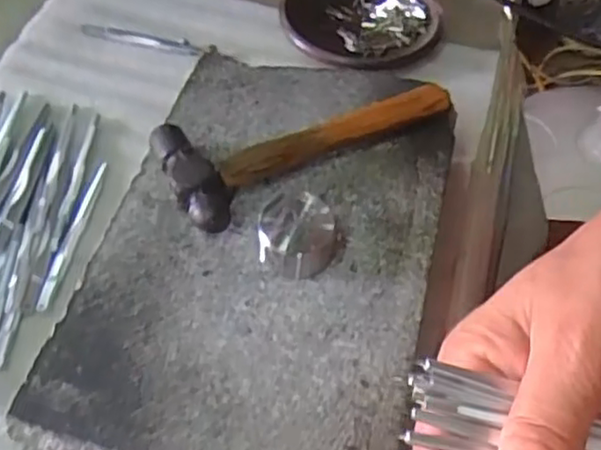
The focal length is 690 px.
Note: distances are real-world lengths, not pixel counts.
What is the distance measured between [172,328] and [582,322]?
0.166 m

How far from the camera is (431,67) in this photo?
47.2cm

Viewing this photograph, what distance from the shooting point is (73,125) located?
0.439m

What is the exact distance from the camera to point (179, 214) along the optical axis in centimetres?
32.7

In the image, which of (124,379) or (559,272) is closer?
(559,272)

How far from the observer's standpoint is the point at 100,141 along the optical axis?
17.01 inches

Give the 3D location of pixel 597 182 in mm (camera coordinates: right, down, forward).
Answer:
(470, -68, 1076)

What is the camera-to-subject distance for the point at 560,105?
1215 millimetres

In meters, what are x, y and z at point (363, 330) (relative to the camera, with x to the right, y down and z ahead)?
(0.028, 0.046, 0.298)

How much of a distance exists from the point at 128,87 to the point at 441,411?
33.0 cm

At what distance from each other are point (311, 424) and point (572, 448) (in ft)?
0.353

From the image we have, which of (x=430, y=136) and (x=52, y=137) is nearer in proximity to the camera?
(x=430, y=136)

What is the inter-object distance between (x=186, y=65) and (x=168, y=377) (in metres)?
0.261

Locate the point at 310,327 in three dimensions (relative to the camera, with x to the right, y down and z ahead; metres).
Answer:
(0.004, 0.044, 0.297)

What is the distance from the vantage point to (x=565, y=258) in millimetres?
223

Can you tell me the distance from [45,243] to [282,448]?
0.191 meters

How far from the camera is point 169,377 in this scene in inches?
11.03

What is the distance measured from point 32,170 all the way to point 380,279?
0.734ft

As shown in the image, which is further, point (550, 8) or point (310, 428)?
point (550, 8)

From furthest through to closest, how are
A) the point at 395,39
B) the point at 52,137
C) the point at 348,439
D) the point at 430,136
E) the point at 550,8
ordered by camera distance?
the point at 550,8 → the point at 395,39 → the point at 52,137 → the point at 430,136 → the point at 348,439

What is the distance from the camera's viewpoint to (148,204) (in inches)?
13.08

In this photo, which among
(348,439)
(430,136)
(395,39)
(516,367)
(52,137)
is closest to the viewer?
(516,367)

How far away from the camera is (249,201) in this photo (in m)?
0.336
